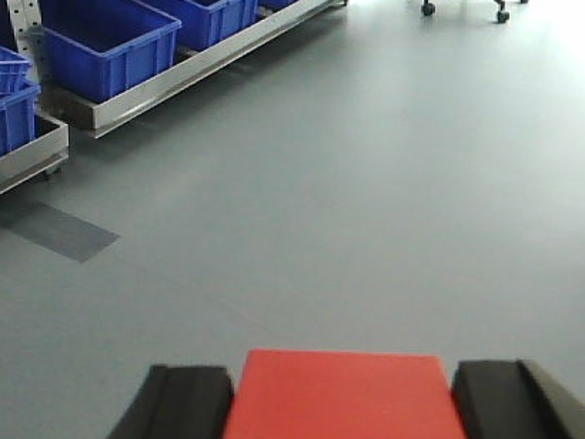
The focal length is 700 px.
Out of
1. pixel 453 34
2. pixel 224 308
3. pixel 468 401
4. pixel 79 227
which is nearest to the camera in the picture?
pixel 468 401

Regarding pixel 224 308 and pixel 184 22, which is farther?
pixel 184 22

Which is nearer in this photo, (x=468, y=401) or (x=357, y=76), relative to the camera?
(x=468, y=401)

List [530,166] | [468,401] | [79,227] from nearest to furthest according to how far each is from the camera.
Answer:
[468,401] → [79,227] → [530,166]

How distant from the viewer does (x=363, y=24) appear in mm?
3240

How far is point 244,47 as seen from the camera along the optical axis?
2537 mm

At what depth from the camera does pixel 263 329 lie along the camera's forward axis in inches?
62.07

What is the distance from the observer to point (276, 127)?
7.824 ft

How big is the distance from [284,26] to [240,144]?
68.7cm

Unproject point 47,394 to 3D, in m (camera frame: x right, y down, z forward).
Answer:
(-0.481, 0.346, 1.435)

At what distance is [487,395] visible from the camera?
0.101m

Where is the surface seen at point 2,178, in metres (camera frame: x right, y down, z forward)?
(-0.701, -0.099, 1.769)

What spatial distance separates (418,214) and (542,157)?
1.825ft

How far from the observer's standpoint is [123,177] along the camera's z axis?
6.938 ft

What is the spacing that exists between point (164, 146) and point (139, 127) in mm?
166

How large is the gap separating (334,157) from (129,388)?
105.0cm

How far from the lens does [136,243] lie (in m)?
1.845

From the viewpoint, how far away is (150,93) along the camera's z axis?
85.04 inches

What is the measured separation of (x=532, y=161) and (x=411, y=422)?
224.8cm

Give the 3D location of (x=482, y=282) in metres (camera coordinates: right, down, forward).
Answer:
(0.468, 0.156, 1.708)

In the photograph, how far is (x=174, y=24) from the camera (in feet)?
6.924

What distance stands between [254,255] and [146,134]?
2.468 ft

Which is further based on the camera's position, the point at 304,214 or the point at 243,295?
the point at 304,214
